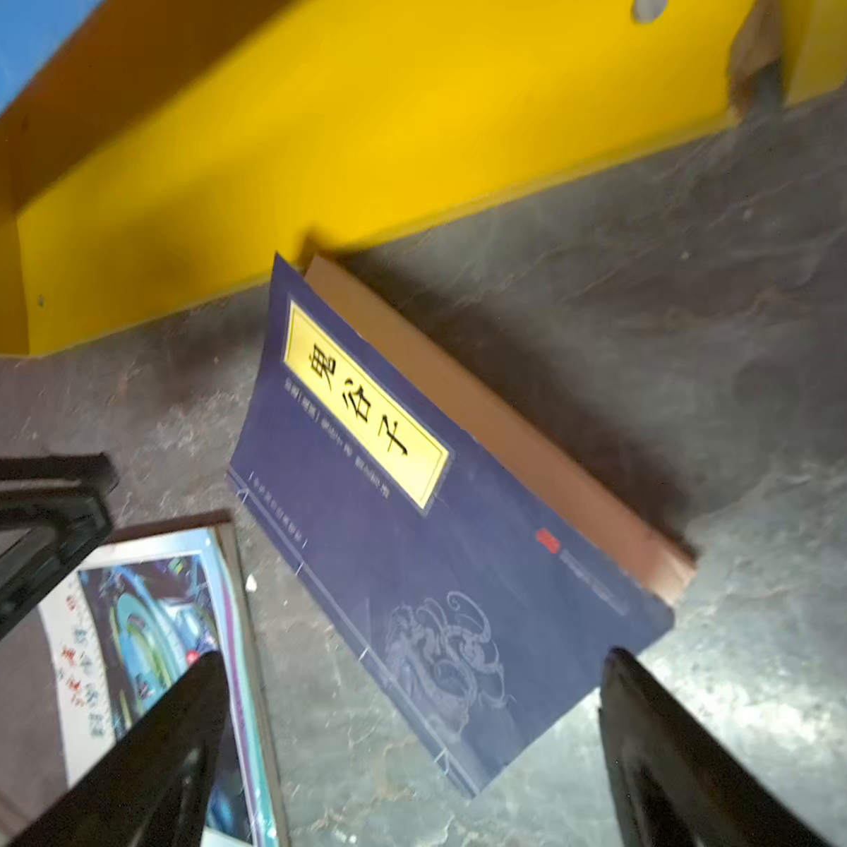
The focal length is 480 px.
Measure how far the navy book near x=435, y=528 is from the gripper's fingertips. Answer in a sentence. -> Distance is 8.5 centimeters.
